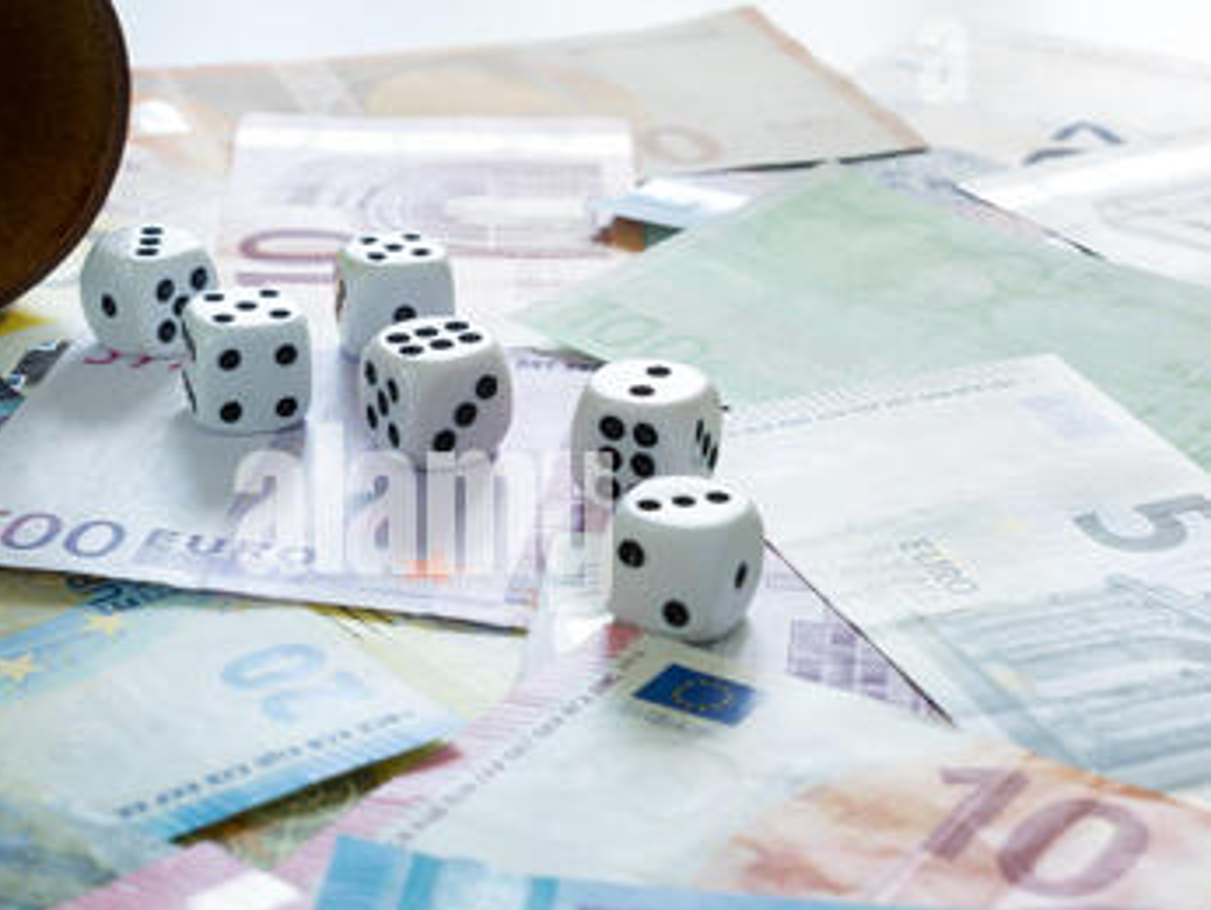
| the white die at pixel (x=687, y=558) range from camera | 35 cm |
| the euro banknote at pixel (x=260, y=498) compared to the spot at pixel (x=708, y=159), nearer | the euro banknote at pixel (x=260, y=498) |
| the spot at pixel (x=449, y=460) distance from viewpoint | 39 cm |
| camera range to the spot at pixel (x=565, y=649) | 35 cm |
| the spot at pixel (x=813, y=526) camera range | 38 cm |
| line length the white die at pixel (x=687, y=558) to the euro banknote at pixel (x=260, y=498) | 6 cm |
